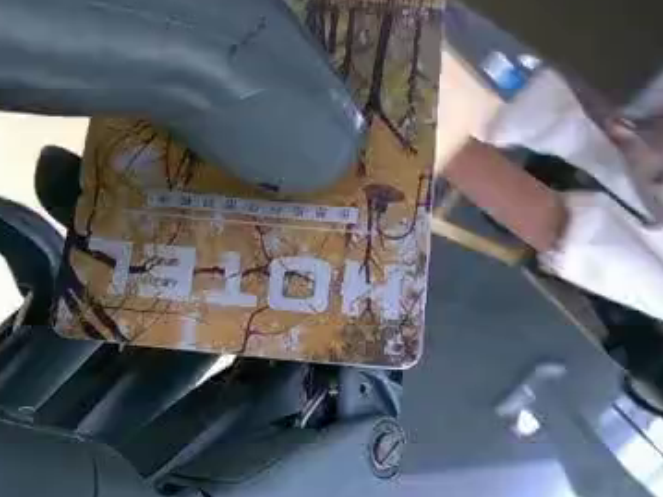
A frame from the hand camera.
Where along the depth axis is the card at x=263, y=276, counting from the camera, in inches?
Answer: about 5 in
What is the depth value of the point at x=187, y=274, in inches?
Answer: about 5 in
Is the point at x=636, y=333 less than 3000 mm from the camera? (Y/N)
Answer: Y
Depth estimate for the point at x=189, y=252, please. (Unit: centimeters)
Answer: about 12 cm
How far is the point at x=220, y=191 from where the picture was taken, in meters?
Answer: about 0.12 m
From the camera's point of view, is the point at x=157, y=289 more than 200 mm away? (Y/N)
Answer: N
